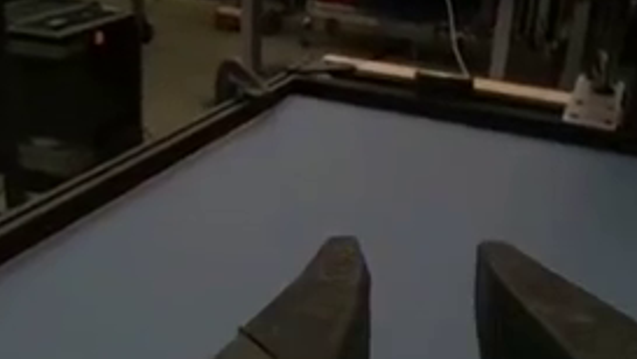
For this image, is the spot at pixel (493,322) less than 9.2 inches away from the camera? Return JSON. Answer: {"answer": true}
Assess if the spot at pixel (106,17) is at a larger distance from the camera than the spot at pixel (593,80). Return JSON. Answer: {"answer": true}
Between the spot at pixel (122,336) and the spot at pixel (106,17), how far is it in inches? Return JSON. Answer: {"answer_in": 88.3}
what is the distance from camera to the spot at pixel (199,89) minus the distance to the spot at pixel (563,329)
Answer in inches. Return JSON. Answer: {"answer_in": 124.5}
